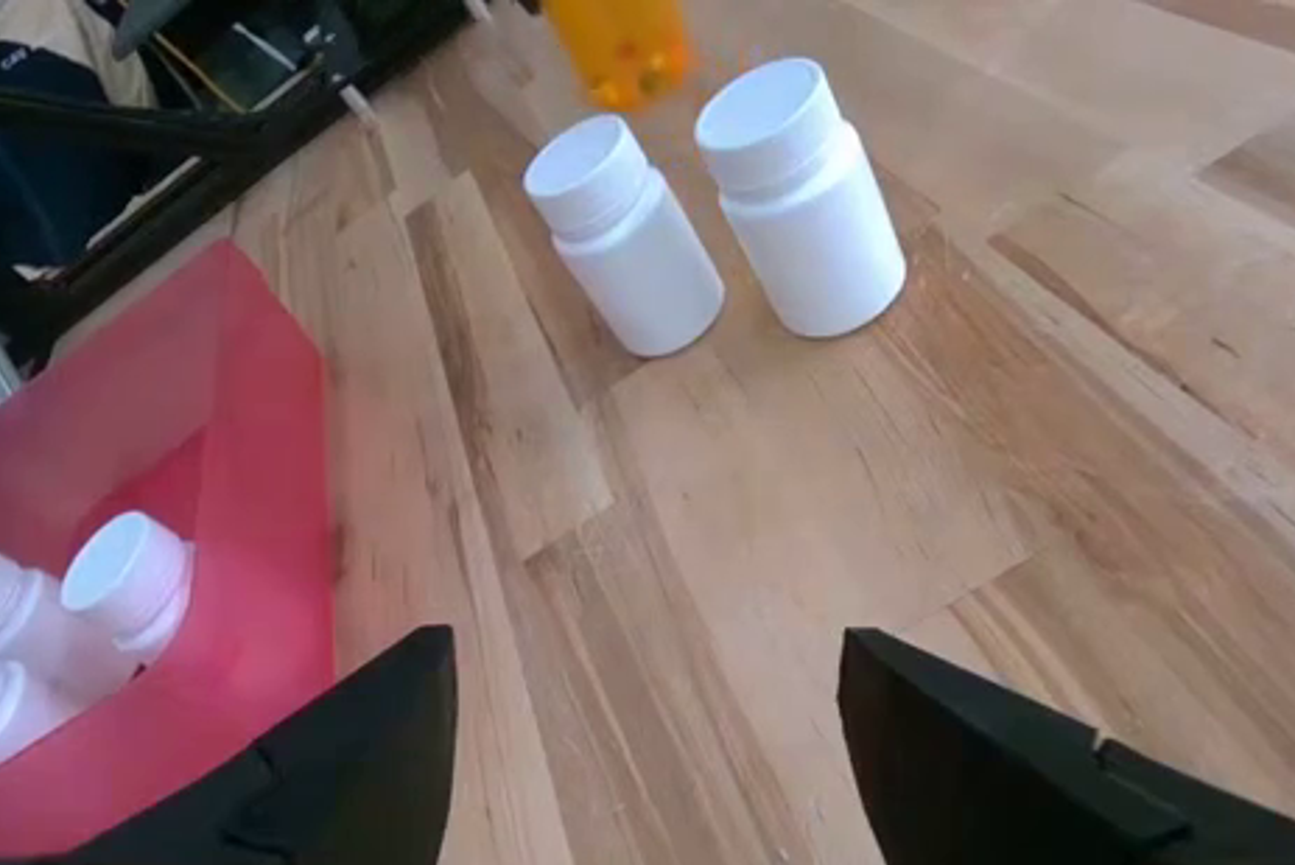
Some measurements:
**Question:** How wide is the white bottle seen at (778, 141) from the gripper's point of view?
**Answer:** That'd be about 3.8 centimetres.

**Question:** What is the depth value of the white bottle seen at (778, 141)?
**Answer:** It's roughly 22.4 centimetres from the lens.

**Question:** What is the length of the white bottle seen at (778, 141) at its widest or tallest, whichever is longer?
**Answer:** Looks like 7.7 centimetres.

